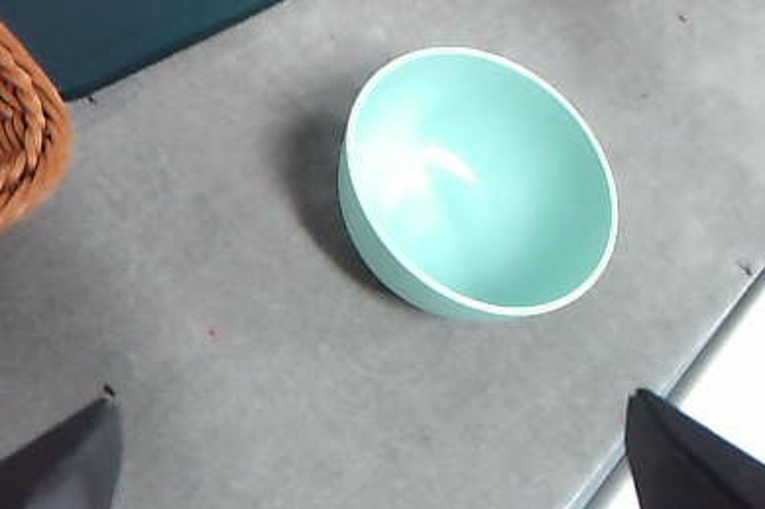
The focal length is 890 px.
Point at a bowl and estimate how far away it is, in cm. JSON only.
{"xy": [476, 185], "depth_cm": 41.8}
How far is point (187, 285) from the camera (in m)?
0.349
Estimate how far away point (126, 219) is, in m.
0.352
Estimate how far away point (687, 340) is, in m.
0.428
